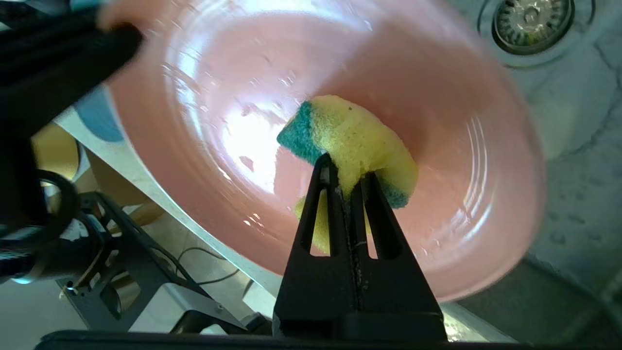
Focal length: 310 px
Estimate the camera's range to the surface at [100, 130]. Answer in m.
I'd say 0.397 meters.
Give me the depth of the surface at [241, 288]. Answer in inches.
That's 49.4 inches.
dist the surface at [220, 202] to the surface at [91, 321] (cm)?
I get 41.1 centimeters.
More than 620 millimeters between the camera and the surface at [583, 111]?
no
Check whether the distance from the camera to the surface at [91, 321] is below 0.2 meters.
no
